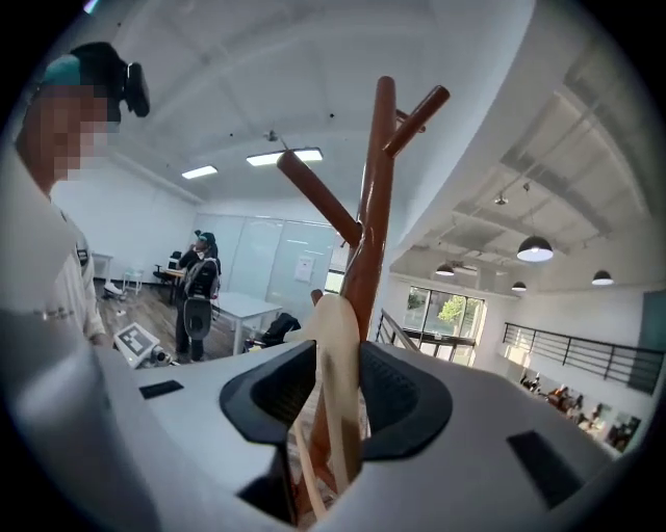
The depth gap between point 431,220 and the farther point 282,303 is 1.6m.
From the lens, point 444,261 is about 4.6m away.
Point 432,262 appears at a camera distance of 4.9m.
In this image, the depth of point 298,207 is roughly 3.2m.
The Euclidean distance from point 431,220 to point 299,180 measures 1.7m.
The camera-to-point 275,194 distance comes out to 3.4m.
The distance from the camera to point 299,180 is 0.1m.
